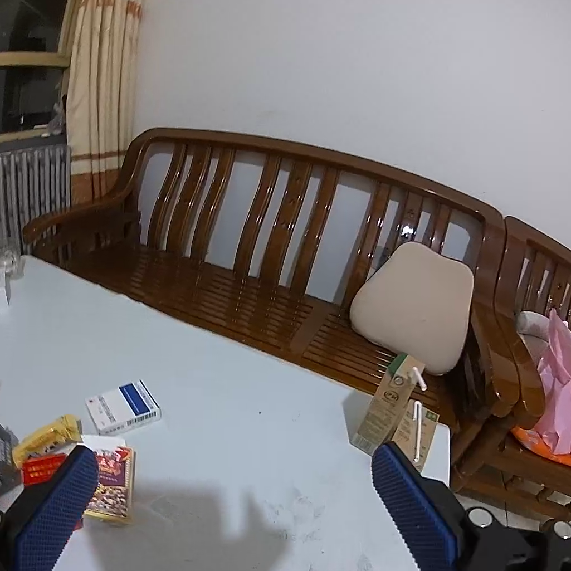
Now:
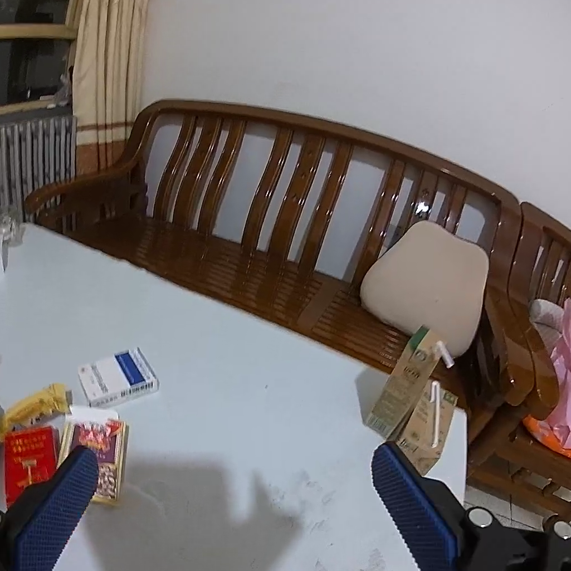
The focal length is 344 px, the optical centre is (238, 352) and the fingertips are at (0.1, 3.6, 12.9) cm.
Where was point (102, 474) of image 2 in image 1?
[114, 495]
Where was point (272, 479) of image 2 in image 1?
[265, 497]
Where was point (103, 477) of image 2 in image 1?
[115, 498]
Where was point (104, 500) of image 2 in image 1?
[116, 518]
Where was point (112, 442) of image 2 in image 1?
[122, 466]
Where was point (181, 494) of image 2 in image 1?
[187, 511]
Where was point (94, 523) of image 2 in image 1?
[105, 540]
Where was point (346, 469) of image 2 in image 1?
[336, 485]
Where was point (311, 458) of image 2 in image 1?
[302, 475]
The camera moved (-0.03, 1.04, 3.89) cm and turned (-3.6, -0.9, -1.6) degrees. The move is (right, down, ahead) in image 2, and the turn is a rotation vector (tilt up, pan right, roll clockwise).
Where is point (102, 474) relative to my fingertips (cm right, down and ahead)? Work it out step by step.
Same point in image 1: (114, 495)
Lens distortion: noticeable, but triangulation still works here
With the camera's turn undone = (114, 495) rotated by (3.6, 0.9, 1.6) degrees = (119, 466)
Disparity in x = 119 - 102 = 17 px
Pixels from centre = 119 - 238 = -119 px
Depth = (focal length * move right - pixels from centre * move ahead) / disparity = (344 * (-0.03) - (-119) * 3.89) / 17 = (-10.32 - (-462.91)) / 17 = 452.59 / 17 = 26.6 cm
Right of the camera ~ -11.7 cm
Down from the camera ~ 10.5 cm
From the fingertips = (right, down, depth) - fingertips = (-11.7, 10.5, 26.6) - (0.1, 3.6, 12.9) = (-11.8, 6.9, 13.7) cm
If I closed now, would that point be between the fingertips? no
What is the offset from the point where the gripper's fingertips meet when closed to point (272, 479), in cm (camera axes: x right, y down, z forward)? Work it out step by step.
Same point in image 1: (265, 497)
Lens distortion: small
With the camera's turn undone = (265, 497) rotated by (3.6, 0.9, 1.6) degrees = (266, 473)
Disparity in x = 266 - 272 = -6 px, too small to triangulate
Estimated depth ~ 32.8 cm
Right of the camera ~ 3.4 cm
Down from the camera ~ 12.8 cm
From the fingertips = (right, down, depth) - fingertips = (3.4, 12.8, 32.8) - (0.1, 3.6, 12.9) = (3.3, 9.2, 19.9) cm
If I closed now, would that point be between the fingertips? no
